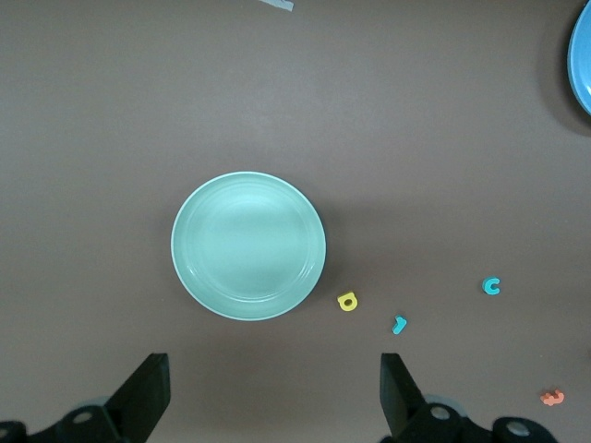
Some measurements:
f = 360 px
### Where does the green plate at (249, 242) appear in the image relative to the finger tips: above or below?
above

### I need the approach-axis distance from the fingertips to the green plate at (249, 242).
12.5 inches

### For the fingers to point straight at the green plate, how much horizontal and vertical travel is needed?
left 2.2 inches, then up 0.5 inches

